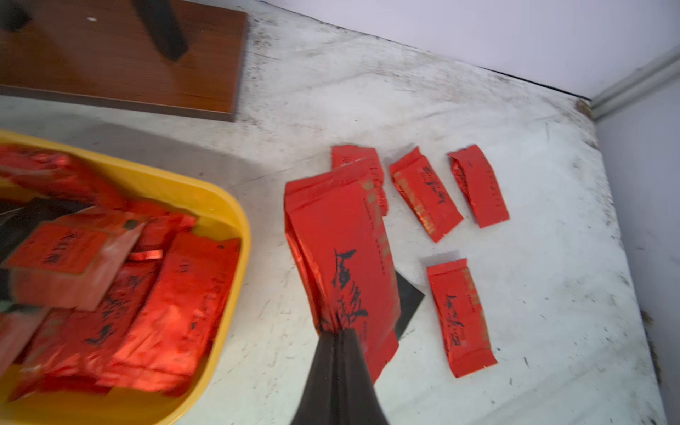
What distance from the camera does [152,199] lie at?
23.4 cm

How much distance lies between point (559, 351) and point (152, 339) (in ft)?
1.384

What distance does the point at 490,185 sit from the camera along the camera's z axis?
31.8 cm

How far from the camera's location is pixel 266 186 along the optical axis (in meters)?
0.273

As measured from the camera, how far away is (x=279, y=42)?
0.333 meters

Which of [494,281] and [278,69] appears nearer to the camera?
[494,281]

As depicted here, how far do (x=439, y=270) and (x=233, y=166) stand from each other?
25.9 centimetres

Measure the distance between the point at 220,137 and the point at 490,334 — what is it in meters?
0.378

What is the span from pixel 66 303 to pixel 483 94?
1.747ft

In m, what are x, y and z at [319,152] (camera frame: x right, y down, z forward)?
(-0.020, -0.065, 0.298)

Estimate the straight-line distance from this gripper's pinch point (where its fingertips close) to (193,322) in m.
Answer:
0.146

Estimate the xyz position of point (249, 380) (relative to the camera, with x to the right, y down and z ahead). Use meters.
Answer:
(-0.079, 0.148, 0.218)

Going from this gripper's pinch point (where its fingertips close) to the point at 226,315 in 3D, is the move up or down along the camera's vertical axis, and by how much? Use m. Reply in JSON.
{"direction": "down", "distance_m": 0.022}

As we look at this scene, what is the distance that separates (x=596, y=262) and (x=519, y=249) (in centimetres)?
12.5

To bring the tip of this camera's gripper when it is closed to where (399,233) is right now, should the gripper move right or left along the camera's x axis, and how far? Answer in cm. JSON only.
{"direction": "right", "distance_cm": 7.6}

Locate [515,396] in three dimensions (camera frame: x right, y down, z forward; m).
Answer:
(0.196, 0.193, 0.260)

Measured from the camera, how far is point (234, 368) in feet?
0.717

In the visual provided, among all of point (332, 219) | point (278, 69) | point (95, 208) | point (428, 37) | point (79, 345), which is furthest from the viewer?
point (428, 37)

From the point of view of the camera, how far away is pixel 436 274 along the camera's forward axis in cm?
27.0

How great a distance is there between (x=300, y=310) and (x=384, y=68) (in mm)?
332

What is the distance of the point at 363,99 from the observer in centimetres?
33.4

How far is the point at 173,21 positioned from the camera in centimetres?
25.0

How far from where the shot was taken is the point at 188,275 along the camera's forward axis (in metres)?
0.189

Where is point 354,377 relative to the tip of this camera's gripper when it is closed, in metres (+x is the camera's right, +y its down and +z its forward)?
(0.005, -0.004, -0.025)

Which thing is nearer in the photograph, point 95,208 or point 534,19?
point 95,208

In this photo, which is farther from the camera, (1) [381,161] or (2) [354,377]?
(1) [381,161]

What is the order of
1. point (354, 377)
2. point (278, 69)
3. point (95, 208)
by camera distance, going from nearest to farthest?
1. point (354, 377)
2. point (95, 208)
3. point (278, 69)
